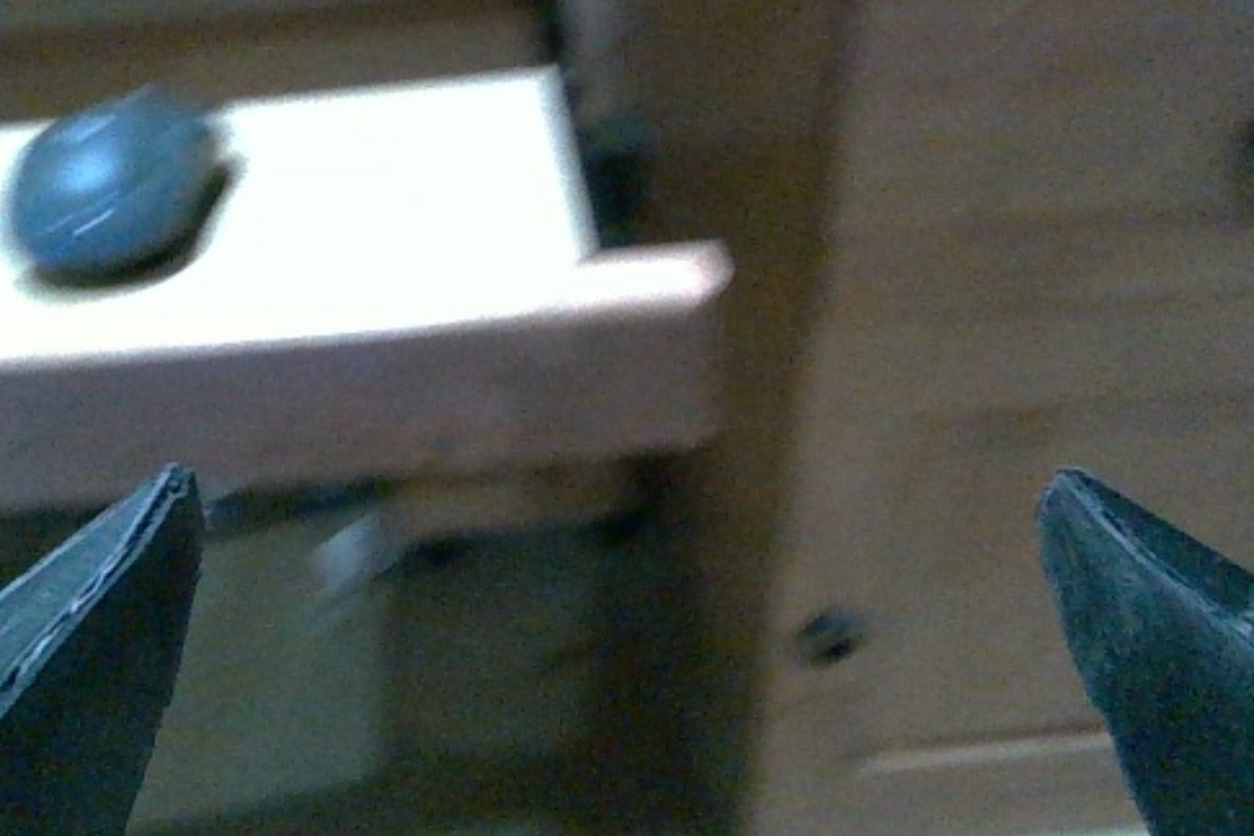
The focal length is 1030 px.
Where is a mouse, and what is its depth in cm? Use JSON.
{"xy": [109, 187], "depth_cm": 28.1}
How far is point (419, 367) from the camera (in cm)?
24.8
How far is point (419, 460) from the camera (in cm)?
26.0
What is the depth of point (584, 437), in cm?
26.2
